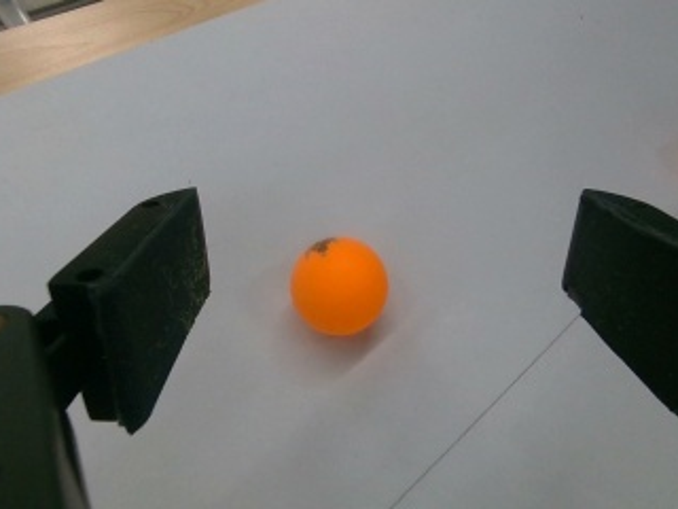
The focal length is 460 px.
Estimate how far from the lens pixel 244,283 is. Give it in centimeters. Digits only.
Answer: 21.0
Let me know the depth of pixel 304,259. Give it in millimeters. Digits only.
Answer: 180
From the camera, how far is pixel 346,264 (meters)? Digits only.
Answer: 0.174
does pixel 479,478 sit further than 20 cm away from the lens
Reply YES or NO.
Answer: NO
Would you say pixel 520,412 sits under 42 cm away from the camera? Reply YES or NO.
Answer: YES
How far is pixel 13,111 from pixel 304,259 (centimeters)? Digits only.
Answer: 20.5
